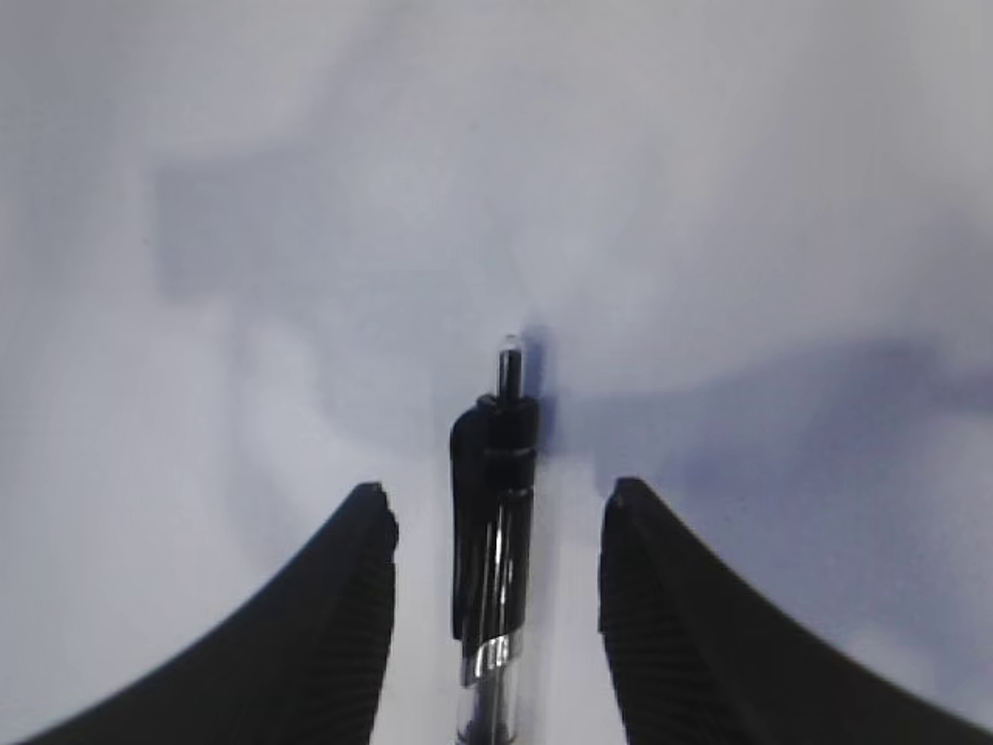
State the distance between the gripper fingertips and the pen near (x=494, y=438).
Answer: 14 mm.
